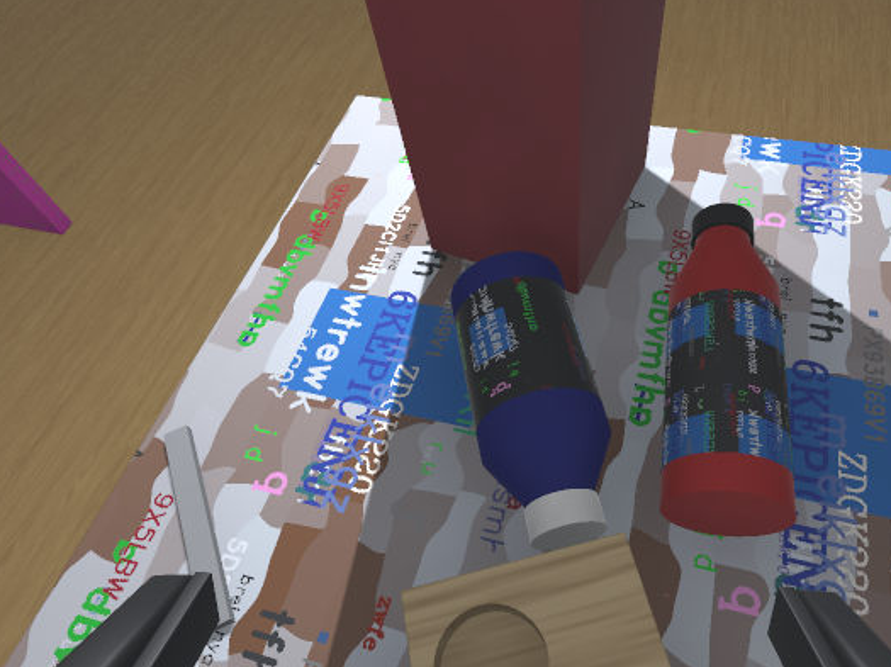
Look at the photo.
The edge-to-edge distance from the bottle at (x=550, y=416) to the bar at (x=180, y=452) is 12.0 centimeters.
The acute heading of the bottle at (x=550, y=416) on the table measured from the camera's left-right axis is 82 deg.
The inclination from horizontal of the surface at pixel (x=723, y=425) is 12 deg.
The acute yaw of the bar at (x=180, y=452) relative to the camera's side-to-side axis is 67 deg.
